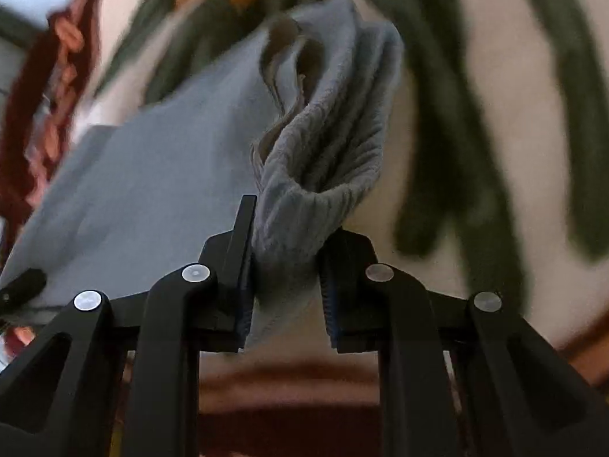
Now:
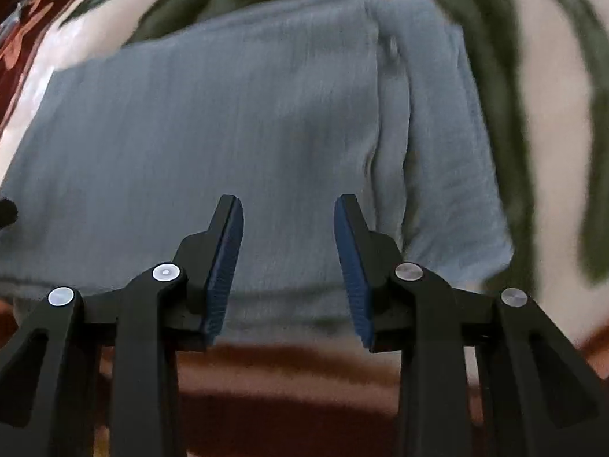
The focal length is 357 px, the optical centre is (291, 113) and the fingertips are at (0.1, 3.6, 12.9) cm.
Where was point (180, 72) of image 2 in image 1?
[170, 126]
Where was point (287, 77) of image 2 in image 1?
[249, 111]
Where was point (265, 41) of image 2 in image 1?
[229, 81]
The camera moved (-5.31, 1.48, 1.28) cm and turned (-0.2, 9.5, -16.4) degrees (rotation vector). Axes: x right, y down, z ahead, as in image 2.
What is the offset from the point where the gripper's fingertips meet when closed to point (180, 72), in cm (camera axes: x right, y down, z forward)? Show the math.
Same point in image 1: (170, 126)
Lens distortion: small
With the camera's turn undone = (170, 126) rotated by (0.2, -9.5, 16.4) degrees = (102, 80)
Parallax in x = 102 - 180 = -78 px
Pixels from centre = 102 - 291 = -189 px
Depth = (focal length × move right - pixels from centre × move ahead) / parallax = (357 × (-5.31) - (-189) × 1.28) / (-78) = (-1895.67 - (-241.92)) / (-78) = -1653.75 / (-78) = 21.2 cm
Right of the camera ≈ -6.9 cm
Down from the camera ≈ -2.5 cm
Offset = (right, down, depth) - fingertips = (-6.9, -2.5, 21.2) - (0.1, 3.6, 12.9) = (-7.0, -6.1, 8.3) cm
Is that point where the fingertips would close? no
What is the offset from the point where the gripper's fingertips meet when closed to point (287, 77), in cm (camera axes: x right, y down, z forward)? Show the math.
Same point in image 1: (249, 111)
Lens distortion: small
With the camera's turn undone = (249, 111) rotated by (0.2, -9.5, 16.4) degrees = (191, 89)
Parallax in x = 191 - 287 = -96 px
Pixels from centre = 191 - 291 = -100 px
Depth = (focal length × move right - pixels from centre × move ahead) / parallax = (357 × (-5.31) - (-100) × 1.28) / (-96) = (-1895.67 - (-128)) / (-96) = -1767.67 / (-96) = 18.4 cm
Right of the camera = (x - centre x) × depth / focal length = (287 - 291) × 18.4 / 357 = -0.2 cm
Down from the camera = (y - centre y) × depth / focal length = (77 - 113) × 18.4 / 357 = -1.9 cm
Offset = (right, down, depth) - fingertips = (-0.2, -1.9, 18.4) - (0.1, 3.6, 12.9) = (-0.3, -5.5, 5.5) cm
Is that point where the fingertips would close? no
